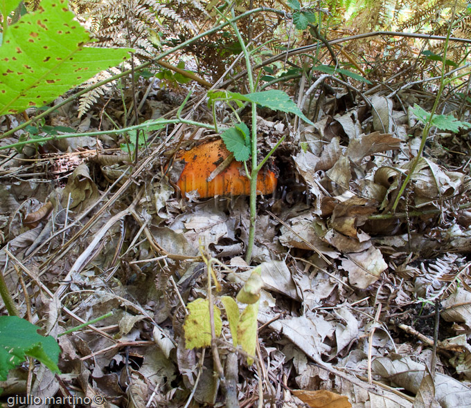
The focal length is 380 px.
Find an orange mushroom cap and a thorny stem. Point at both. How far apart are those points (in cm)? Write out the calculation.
Orange mushroom cap: at (223, 180), depth ~ 40.9 cm
Thorny stem: at (429, 120), depth ~ 35.1 cm
Difference in the image plane ~ 19.9 cm
Depth difference = 40.9 - 35.1 = 5.8 cm
Straight-line distance = sqrt(difference in the image plane**2 + depth difference**2) = sqrt(19.9**2 + 5.8**2) = 20.7 cm
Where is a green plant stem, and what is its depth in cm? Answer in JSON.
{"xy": [254, 147], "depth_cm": 36.8}
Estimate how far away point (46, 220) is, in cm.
43.7
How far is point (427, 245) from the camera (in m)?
0.41
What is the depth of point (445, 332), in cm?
34.0
